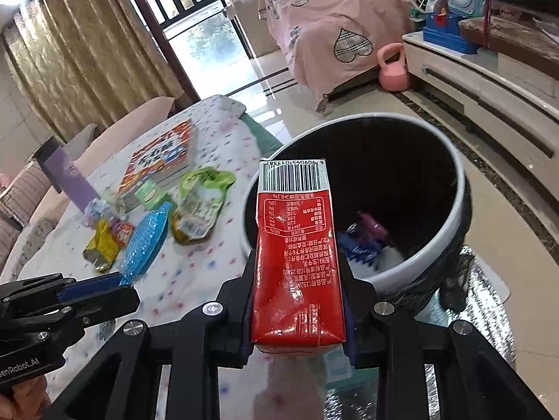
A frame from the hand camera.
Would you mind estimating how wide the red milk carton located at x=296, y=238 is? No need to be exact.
3 centimeters

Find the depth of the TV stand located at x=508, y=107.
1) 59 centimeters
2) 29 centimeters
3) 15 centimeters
1)

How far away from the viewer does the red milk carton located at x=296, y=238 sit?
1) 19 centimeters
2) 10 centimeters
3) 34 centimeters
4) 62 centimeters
2)

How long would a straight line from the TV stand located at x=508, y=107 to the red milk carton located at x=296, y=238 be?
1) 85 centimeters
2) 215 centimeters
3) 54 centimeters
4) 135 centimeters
1)

